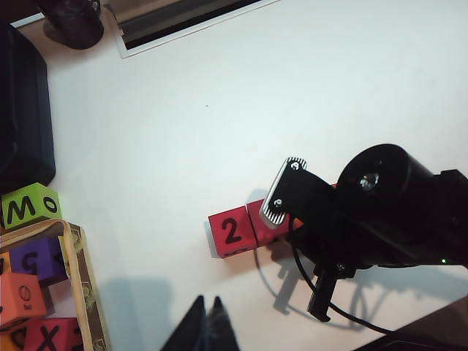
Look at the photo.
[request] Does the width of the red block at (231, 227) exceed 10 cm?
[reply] No.
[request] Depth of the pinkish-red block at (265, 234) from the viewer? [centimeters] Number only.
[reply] 41.3
